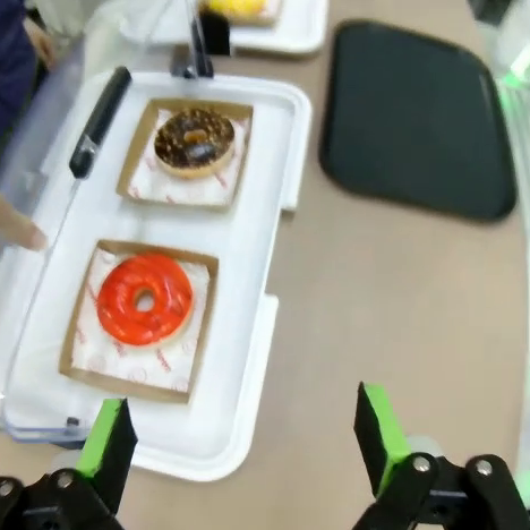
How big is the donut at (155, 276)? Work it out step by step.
Actual span: about 9.3 cm
Edge pixels: (98, 320), (189, 281)
Span in the image = sqrt((189 - 98)^2 + (320 - 281)^2) = 99 px
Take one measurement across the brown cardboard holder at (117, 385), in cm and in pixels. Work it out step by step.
Actual span: about 13.5 cm
Edge pixels: (73, 306), (207, 333)
Span in the image = sqrt((207 - 73)^2 + (333 - 306)^2) = 137 px
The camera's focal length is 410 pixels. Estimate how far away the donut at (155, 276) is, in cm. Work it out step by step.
Distance from the camera = focal length * actual span / span in the image = 410 * 9.3 / 99 = 38.5 cm
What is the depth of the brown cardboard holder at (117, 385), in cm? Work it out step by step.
Distance from the camera = focal length * actual span / span in the image = 410 * 13.5 / 137 = 40.4 cm
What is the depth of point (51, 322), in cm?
41.8
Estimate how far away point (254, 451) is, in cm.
35.8
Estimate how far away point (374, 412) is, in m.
0.112
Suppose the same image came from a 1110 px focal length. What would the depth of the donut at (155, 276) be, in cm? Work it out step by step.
Distance from the camera = focal length * actual span / span in the image = 1110 * 9.3 / 99 = 104.3 cm
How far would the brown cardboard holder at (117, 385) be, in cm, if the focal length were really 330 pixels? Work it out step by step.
Distance from the camera = focal length * actual span / span in the image = 330 * 13.5 / 137 = 32.5 cm
